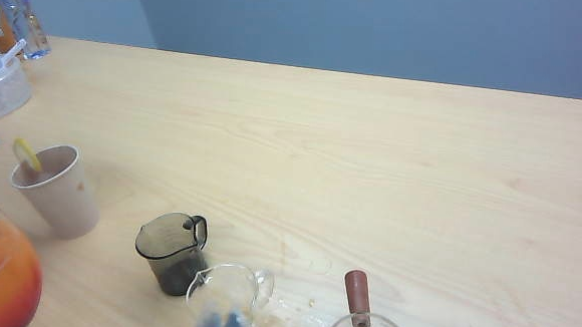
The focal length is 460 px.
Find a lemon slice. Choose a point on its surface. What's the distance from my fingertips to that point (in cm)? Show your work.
Where the fingertips would meet: at (224, 322), depth ~ 9.6 cm
Lemon slice: at (23, 151), depth ~ 53.1 cm
Forward = object depth - fingertip depth = 53.1 - 9.6 = 43.5 cm
Right of the fingertips ~ -27.2 cm
Down from the fingertips ~ -2.9 cm
Straight-line distance = sqrt(forward**2 + right**2 + down**2) = sqrt(43.5**2 + (-27.2)**2 + (-2.9)**2) = 51.4 cm
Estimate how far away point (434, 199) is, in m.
0.495
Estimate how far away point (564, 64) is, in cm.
137.5
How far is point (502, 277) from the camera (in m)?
0.404
